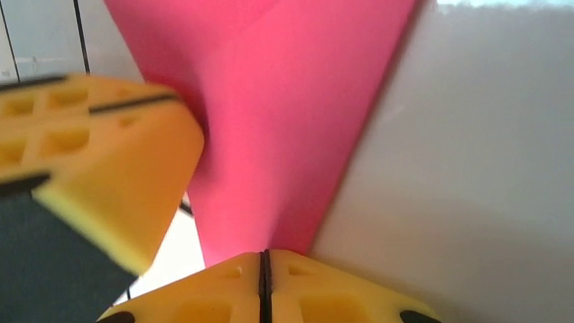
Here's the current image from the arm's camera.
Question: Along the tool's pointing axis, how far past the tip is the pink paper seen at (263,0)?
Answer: approx. 1.4 cm

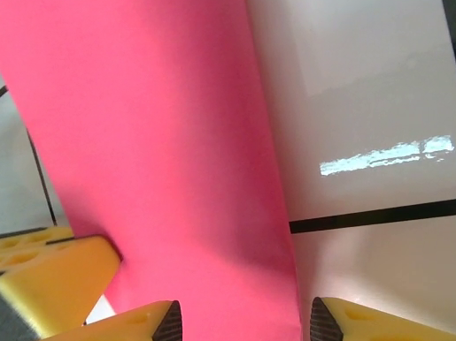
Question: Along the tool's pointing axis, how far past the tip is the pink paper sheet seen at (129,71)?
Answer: approx. 5.7 cm

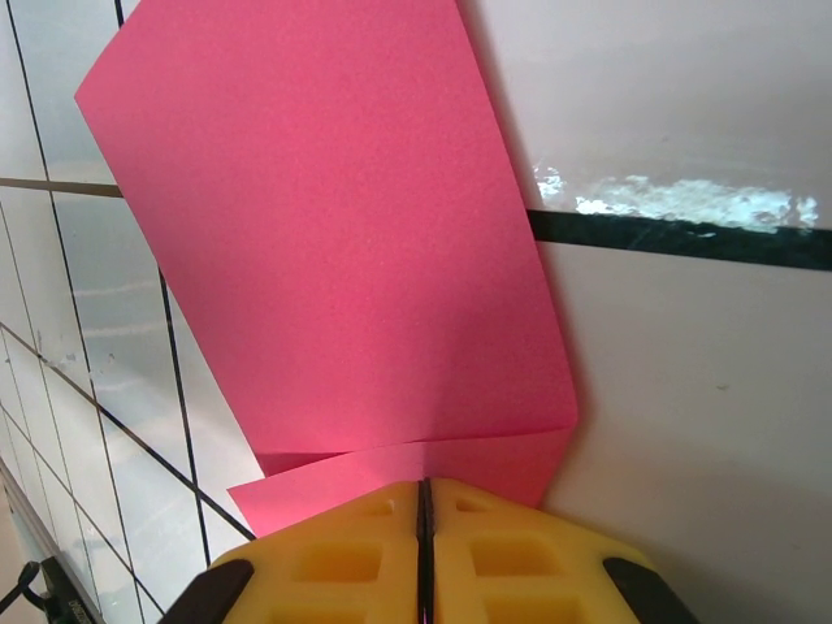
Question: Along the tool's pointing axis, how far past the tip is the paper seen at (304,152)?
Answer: approx. 2.7 cm

